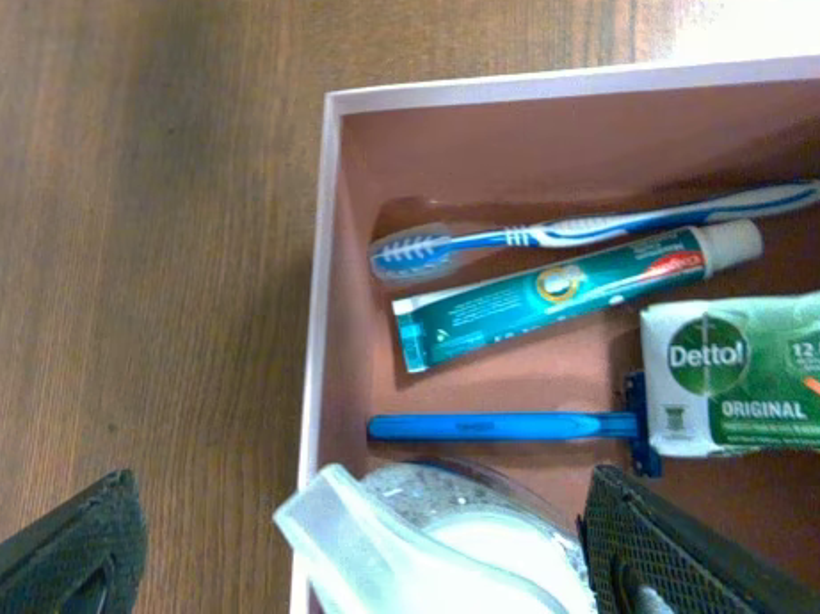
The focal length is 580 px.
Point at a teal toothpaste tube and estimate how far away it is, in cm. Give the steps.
Pixel: (459, 319)
Opposite edges: (400, 338), (762, 246)
Span in pixels = sqrt((762 - 400)^2 + (338 - 246)^2) = 374 px
Actual span ≈ 15.2 cm
Distance = focal length * actual span / span in pixels = 580 * 15.2 / 374 = 23.6 cm
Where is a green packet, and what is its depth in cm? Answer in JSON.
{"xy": [799, 371], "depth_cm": 18.2}
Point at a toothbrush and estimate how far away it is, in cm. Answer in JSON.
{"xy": [411, 255], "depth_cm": 26.0}
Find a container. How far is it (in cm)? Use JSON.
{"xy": [514, 150], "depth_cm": 23.0}
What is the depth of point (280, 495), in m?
0.263
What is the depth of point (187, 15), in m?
0.341
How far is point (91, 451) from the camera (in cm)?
29.0
